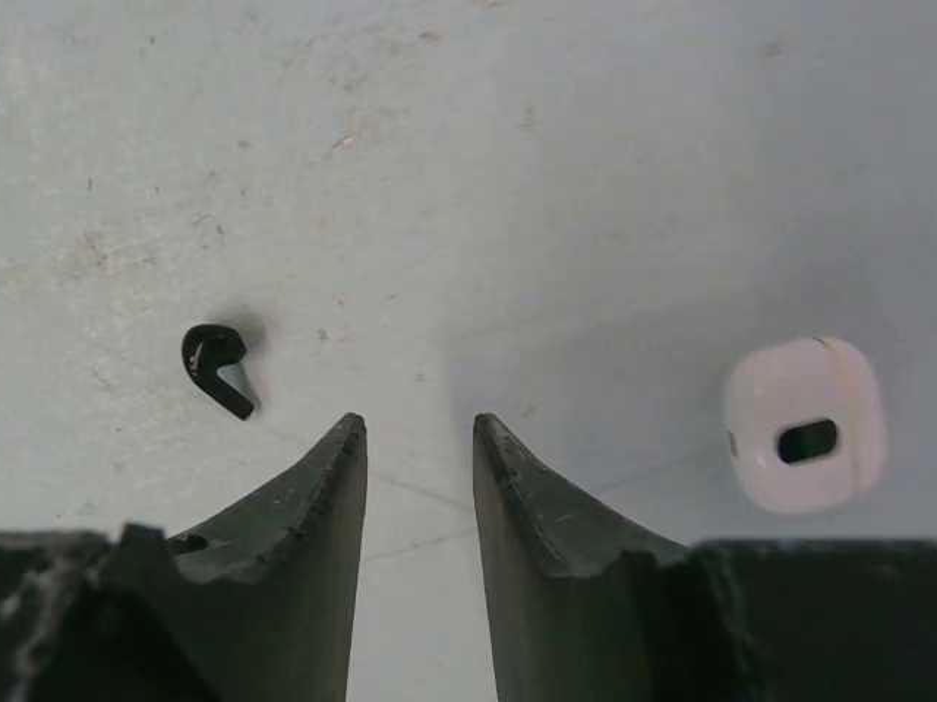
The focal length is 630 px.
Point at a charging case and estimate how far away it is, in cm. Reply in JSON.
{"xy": [804, 410], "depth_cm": 18.3}
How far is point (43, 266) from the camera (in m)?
0.186
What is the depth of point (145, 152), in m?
0.183
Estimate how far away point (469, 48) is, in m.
0.184
